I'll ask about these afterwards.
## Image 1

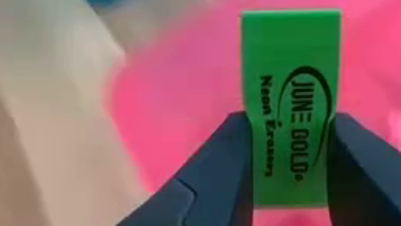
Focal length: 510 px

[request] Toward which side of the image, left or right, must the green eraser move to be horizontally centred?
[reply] left
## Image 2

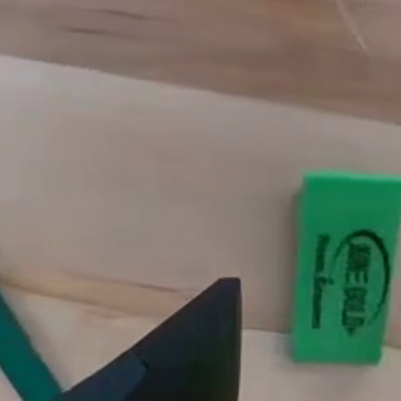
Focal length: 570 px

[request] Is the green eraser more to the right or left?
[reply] right
